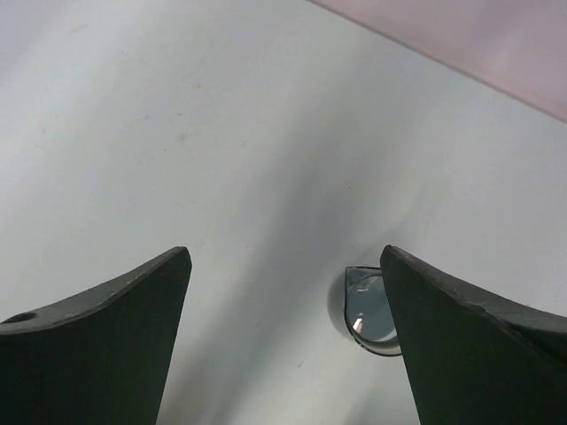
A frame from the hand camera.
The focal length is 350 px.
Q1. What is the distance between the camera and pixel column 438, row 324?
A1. 96 mm or so.

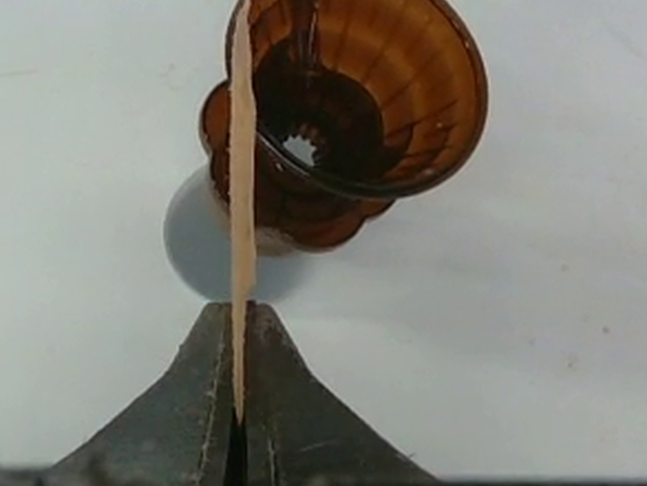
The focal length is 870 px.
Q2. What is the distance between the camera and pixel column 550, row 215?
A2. 591 mm or so.

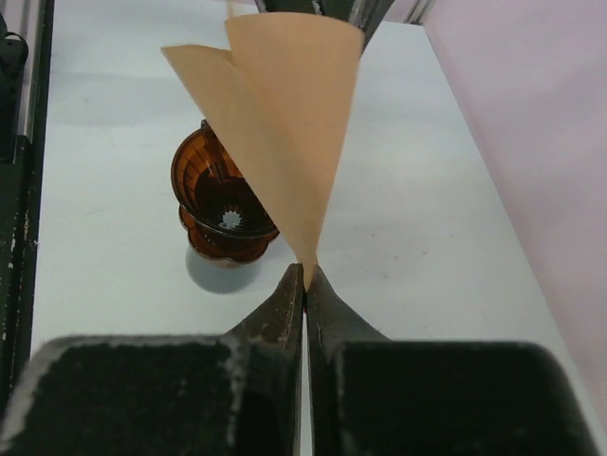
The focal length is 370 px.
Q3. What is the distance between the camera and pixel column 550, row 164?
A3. 569 mm or so.

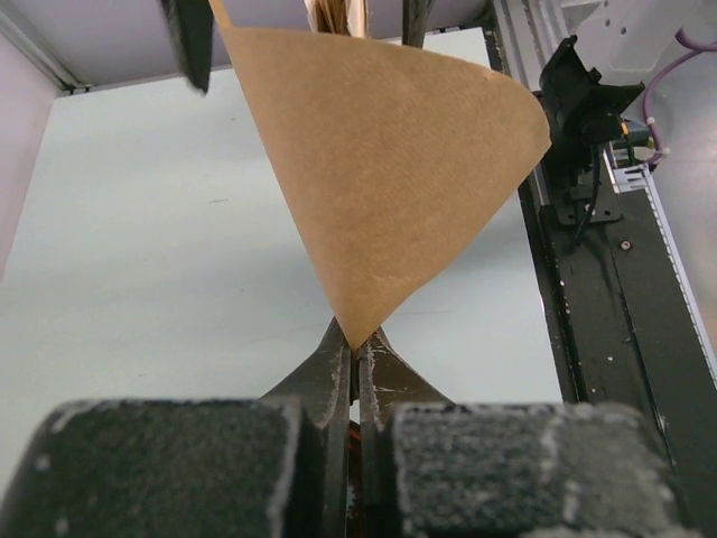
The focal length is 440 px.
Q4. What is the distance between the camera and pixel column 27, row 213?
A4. 636 mm or so.

